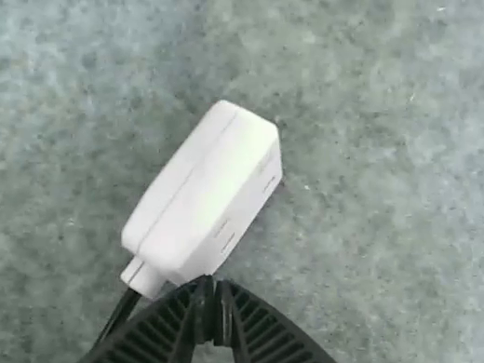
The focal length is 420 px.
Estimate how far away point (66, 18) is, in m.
0.138
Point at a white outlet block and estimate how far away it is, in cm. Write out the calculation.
Position in the image: (202, 195)
Edges: (137, 291), (263, 118)
Size in pixels = sqrt((263 - 137)^2 + (291 - 118)^2) = 214 px
Real size: about 6.4 cm
Depth = focal length * real size / size in pixels = 420 * 6.4 / 214 = 12.6 cm
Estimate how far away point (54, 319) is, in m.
0.133
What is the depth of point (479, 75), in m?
0.164
